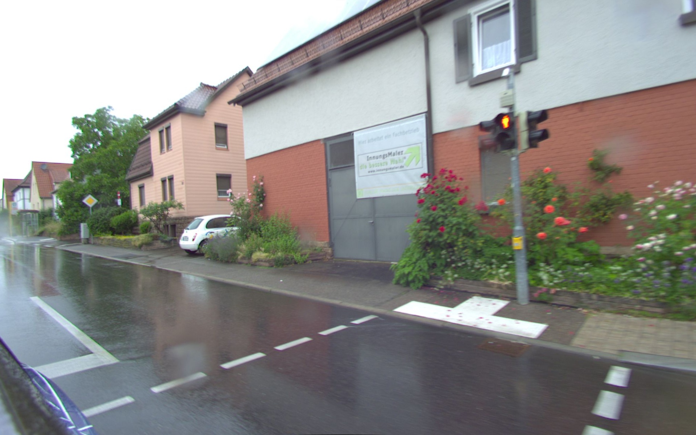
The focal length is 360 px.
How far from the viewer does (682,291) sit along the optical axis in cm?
481

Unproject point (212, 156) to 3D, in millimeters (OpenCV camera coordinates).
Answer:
(-7205, -3231, 20014)

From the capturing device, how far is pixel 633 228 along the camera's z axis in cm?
638

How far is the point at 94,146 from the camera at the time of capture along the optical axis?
32975 mm

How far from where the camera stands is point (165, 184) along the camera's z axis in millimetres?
20336

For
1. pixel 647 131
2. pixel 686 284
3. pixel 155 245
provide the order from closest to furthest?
1. pixel 686 284
2. pixel 647 131
3. pixel 155 245

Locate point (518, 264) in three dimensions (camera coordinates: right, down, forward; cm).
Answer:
(327, 87, 674)

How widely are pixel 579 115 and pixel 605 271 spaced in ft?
10.2

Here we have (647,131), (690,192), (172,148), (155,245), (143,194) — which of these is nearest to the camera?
(690,192)

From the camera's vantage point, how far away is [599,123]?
665cm

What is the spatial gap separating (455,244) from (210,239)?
914 cm

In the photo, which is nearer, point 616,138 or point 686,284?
point 686,284

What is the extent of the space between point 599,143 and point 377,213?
209 inches

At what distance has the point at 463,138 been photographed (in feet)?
27.5

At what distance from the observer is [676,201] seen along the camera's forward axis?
17.9 ft

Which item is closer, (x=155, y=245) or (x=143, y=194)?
(x=155, y=245)

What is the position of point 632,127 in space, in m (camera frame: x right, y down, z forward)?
(5.07, -1.51, 6.33)

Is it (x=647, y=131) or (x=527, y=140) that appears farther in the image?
(x=647, y=131)

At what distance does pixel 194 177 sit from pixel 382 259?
13.2 meters

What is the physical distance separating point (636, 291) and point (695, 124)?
296 centimetres

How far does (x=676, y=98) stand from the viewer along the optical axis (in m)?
5.96

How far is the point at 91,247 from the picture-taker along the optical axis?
22.1 meters

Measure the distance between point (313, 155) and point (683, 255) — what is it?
30.6 ft
